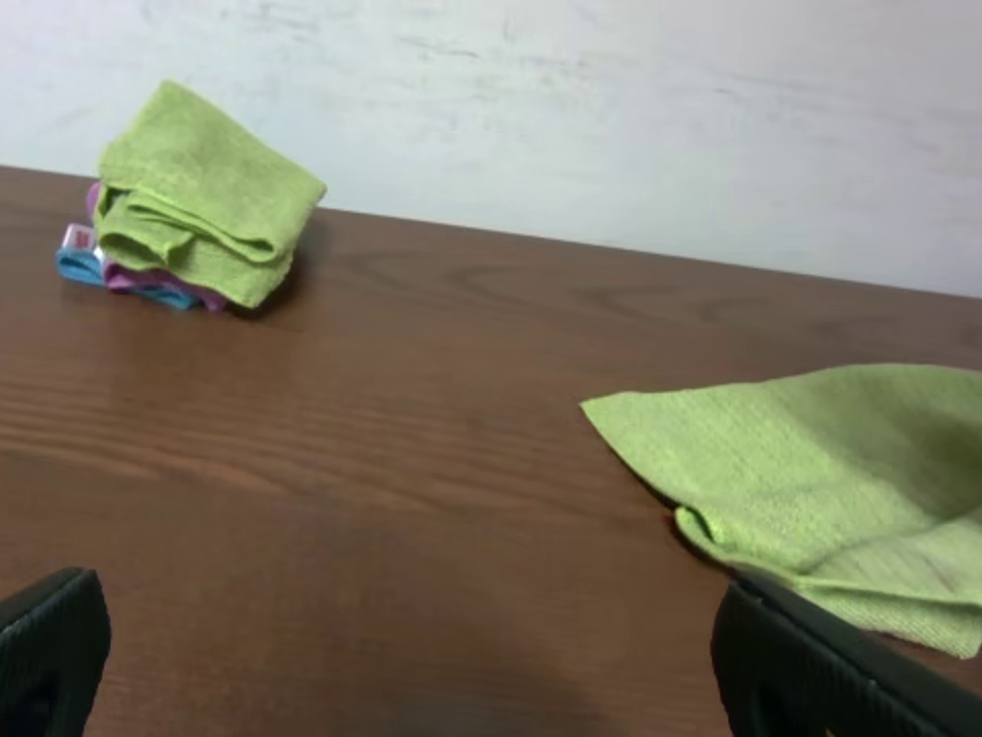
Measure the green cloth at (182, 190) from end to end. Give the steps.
Physical size ≈ 12.9 cm
Edge pixels: (104, 151), (293, 246)
Size in pixels = sqrt((293 - 104)^2 + (246 - 151)^2) = 212 px
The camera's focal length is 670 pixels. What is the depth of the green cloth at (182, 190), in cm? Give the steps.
Depth = focal length * physical size / size in pixels = 670 * 12.9 / 212 = 40.8 cm
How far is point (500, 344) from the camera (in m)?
0.46
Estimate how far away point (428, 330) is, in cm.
46.1
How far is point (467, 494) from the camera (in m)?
0.34
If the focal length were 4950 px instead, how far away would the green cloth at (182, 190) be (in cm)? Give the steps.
Depth = focal length * physical size / size in pixels = 4950 * 12.9 / 212 = 301.2 cm
